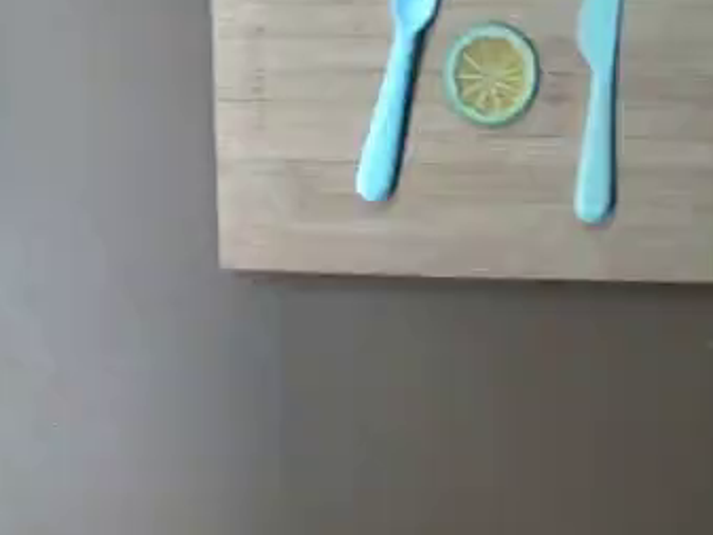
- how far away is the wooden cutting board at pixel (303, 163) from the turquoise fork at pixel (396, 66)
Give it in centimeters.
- About 8.4 centimeters.
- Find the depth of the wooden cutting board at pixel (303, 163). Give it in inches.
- About 20.6 inches.
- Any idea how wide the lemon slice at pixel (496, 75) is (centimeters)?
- About 5.9 centimeters.
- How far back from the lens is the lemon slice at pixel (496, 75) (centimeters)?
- About 50.4 centimeters.
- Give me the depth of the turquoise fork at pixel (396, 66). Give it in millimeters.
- About 502 millimeters.
